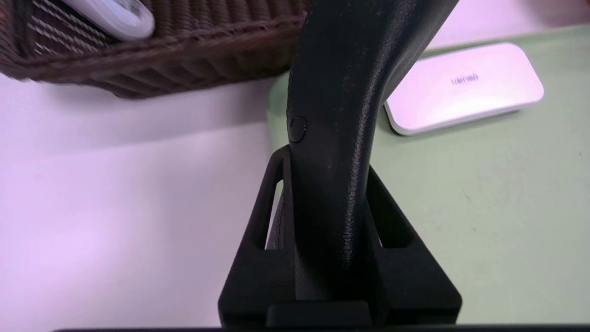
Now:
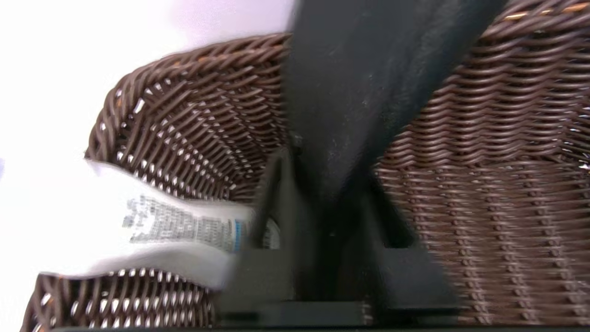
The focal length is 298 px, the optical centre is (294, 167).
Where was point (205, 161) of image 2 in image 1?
out of view
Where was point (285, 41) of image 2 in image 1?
out of view
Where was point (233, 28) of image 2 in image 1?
out of view
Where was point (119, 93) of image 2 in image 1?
out of view
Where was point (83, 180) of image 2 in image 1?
out of view
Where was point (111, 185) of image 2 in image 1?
out of view
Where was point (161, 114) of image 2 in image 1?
out of view
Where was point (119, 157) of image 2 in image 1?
out of view
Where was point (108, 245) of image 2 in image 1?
out of view
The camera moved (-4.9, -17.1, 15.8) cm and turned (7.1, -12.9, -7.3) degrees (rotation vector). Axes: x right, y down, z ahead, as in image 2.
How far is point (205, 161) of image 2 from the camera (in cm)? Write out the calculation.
Match in image 1: out of view, so can't triangulate
Depth ~ 19.7 cm
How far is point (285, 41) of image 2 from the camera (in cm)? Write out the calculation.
Match in image 1: out of view, so can't triangulate
Depth ~ 14.4 cm
